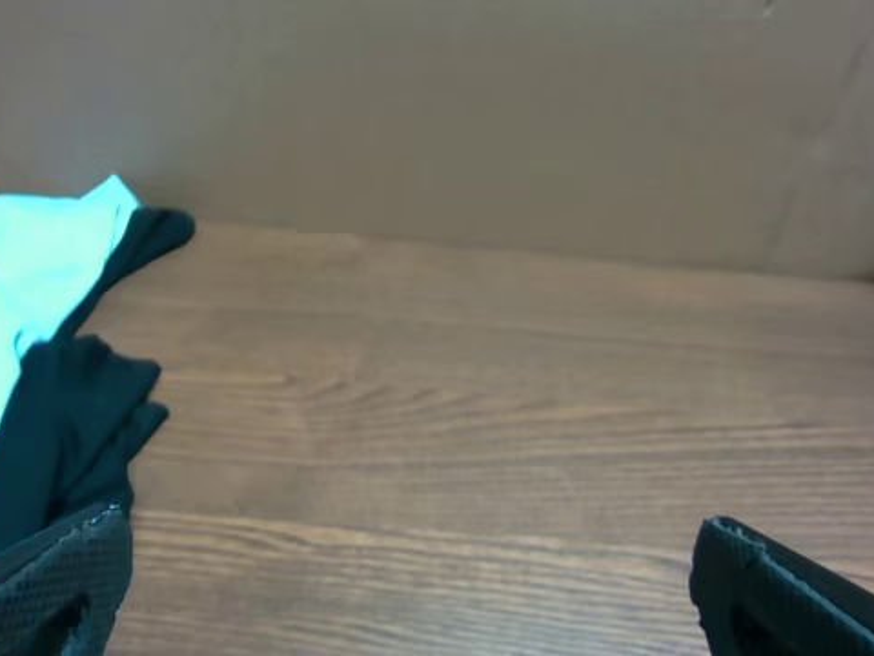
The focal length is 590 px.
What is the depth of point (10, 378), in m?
0.320
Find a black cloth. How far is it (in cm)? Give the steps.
Pixel: (79, 421)
Endpoints: (24, 359), (166, 416)
Size in the image = sqrt((166 - 24)^2 + (416 - 359)^2) = 153 px
Actual size: about 8.4 cm
Depth = focal length * actual size / size in the image = 590 * 8.4 / 153 = 32.4 cm
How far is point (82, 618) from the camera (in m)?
0.083
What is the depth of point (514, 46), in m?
0.514
